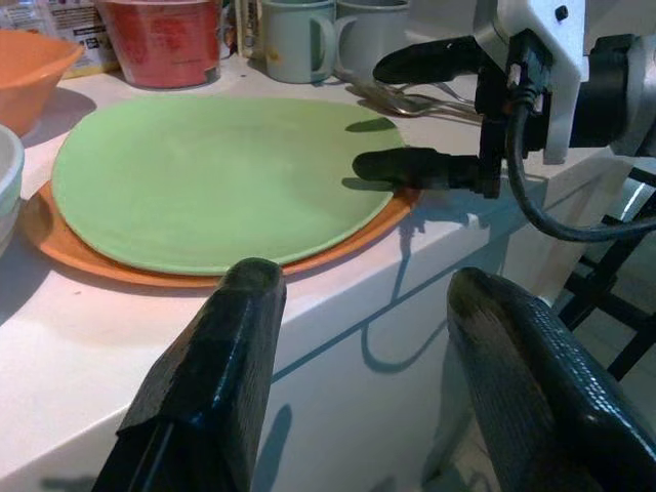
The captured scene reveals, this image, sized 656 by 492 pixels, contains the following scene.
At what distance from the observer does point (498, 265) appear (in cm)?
37.4

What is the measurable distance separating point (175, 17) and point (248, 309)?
16.81 inches

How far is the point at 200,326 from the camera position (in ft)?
0.237

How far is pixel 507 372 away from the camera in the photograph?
2.76 inches

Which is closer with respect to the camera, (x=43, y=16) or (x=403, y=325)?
(x=403, y=325)

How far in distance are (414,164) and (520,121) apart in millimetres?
83

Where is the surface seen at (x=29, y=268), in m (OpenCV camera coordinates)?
(-0.155, 0.010, 0.213)

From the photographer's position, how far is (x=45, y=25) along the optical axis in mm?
421

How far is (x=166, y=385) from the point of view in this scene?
6.2 centimetres

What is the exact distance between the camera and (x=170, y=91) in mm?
446

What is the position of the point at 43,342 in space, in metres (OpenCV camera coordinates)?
(-0.125, 0.041, 0.181)

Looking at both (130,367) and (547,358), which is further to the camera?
(130,367)

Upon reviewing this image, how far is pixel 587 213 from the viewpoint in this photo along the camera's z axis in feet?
1.474

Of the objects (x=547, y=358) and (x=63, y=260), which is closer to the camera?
(x=547, y=358)

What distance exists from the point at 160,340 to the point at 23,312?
0.224 feet

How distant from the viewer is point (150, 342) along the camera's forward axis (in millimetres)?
184

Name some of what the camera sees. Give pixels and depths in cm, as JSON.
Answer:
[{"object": "orange plate", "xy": [62, 241], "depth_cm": 21.6}, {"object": "green plate", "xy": [216, 179], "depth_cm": 27.9}]

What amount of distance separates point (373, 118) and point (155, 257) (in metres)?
0.211
